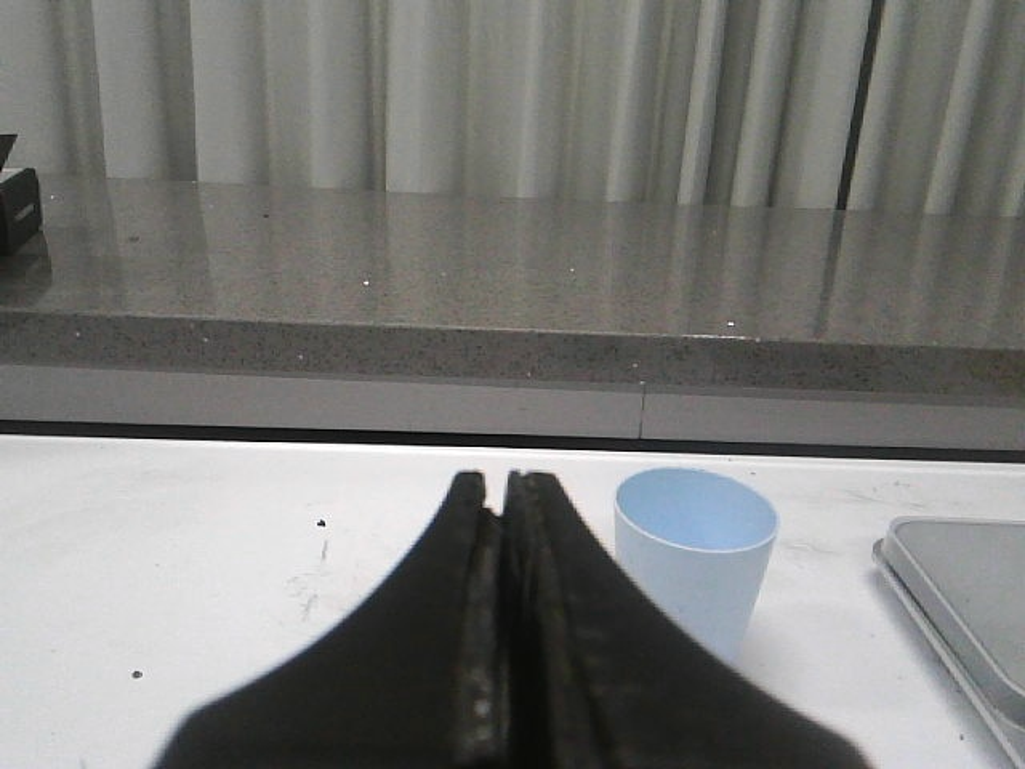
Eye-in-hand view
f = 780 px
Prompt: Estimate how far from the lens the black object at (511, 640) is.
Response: 9.6 centimetres

